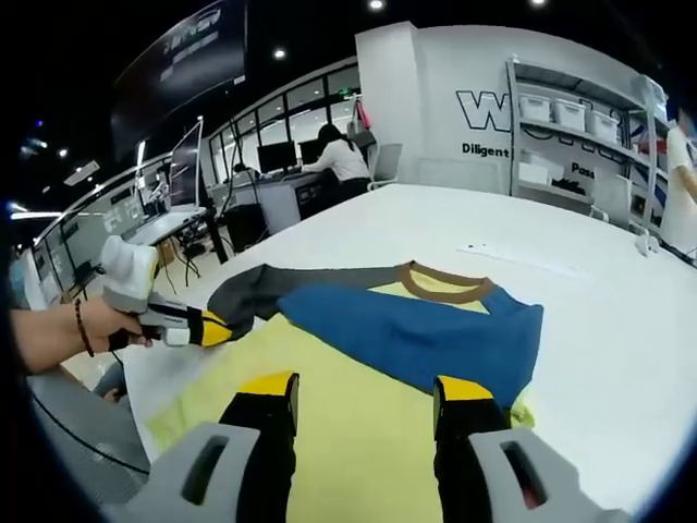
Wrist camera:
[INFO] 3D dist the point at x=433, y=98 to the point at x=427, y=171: 170 cm
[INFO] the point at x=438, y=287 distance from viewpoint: 31 cm
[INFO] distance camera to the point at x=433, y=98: 189 cm
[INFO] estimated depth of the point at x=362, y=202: 78 cm
